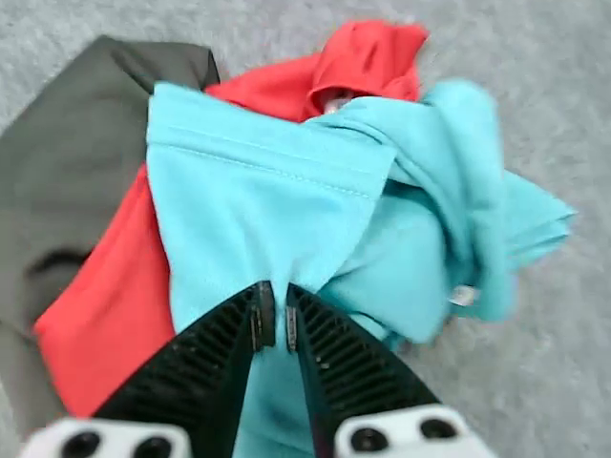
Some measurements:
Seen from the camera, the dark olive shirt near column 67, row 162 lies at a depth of 8 inches.
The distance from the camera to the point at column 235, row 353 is 4 inches.
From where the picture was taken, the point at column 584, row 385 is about 10 inches away.
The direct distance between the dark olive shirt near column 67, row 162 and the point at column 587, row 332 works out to 11 inches.
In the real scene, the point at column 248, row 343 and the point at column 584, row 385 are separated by 9 inches, point to point.
